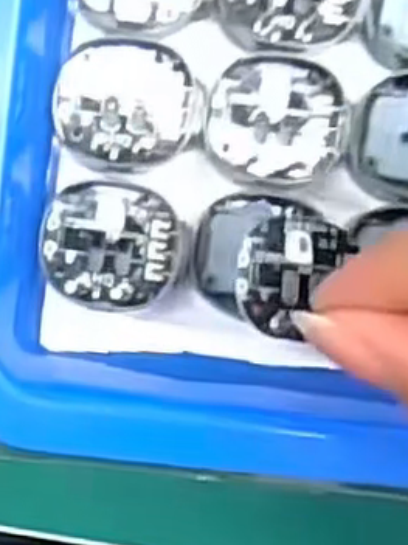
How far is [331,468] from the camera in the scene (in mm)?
211

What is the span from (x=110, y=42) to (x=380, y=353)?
8.3cm

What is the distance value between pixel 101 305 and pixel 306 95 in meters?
0.058

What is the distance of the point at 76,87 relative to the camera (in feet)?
0.657

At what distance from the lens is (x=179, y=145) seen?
0.674ft

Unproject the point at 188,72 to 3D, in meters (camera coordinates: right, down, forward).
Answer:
(-0.003, -0.039, 0.204)

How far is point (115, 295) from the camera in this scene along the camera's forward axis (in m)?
0.203

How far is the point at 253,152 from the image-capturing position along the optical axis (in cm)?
20.7

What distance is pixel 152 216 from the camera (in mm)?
203

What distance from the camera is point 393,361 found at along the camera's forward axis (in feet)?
0.517

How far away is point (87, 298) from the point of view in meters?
0.202

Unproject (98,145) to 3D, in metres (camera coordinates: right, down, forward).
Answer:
(-0.021, -0.025, 0.202)

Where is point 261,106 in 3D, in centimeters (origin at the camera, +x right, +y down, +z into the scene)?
(1.1, -3.3, 20.6)

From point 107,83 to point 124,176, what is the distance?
0.060ft

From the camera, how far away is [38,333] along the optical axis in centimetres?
20.8
